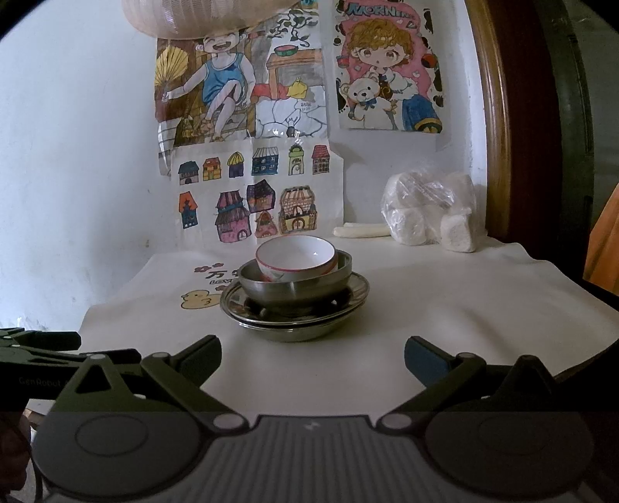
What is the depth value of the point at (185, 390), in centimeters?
Its depth is about 7 centimeters.
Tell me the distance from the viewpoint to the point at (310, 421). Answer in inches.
Roughly 2 inches from the viewpoint.
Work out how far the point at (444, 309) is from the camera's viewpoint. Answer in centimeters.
It's roughly 31 centimeters from the lens.
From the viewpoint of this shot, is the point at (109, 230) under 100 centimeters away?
Yes.
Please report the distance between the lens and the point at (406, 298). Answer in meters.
Somewhere near 0.35 meters.
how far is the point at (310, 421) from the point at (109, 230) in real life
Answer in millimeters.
Close to 717 millimeters.
